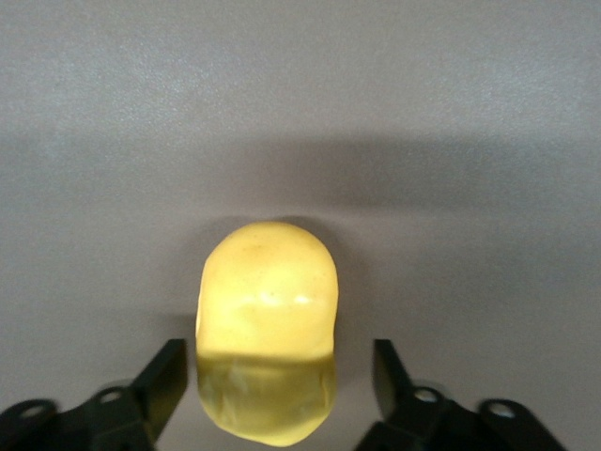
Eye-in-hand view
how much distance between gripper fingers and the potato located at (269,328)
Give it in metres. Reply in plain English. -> From the end effector fingertips to the potato located at (269,328) it is 0.046 metres.
